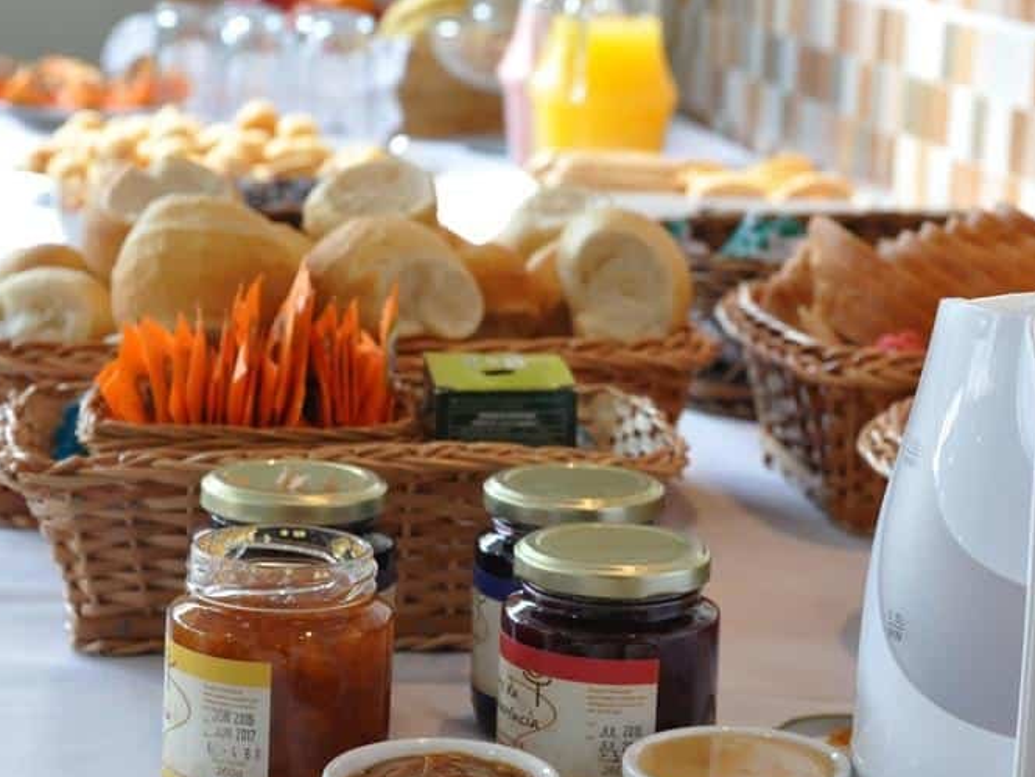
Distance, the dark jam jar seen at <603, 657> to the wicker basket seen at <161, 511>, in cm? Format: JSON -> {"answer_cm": 26.8}
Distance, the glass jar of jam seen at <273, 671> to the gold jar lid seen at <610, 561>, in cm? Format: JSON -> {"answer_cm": 12.3}
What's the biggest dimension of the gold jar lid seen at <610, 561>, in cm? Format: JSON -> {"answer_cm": 6.7}
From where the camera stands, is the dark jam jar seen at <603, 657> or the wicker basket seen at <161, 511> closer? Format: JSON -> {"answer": "dark jam jar"}
